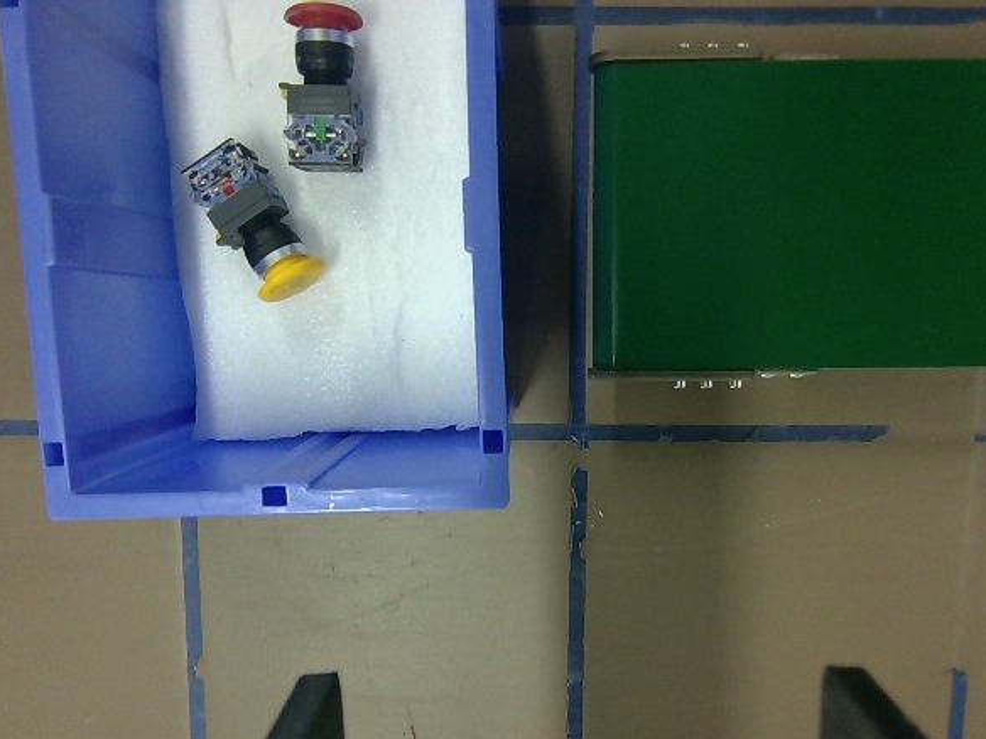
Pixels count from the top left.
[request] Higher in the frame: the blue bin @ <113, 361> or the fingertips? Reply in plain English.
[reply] In the frame, the blue bin @ <113, 361> appears higher than the fingertips.
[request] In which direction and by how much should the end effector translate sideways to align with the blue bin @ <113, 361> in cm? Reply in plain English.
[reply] 20.6 cm left, approximately.
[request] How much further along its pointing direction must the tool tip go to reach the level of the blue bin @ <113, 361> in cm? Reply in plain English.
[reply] 22.0 cm more.
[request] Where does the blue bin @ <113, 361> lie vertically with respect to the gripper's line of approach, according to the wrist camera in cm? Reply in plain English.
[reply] 5.5 cm up.
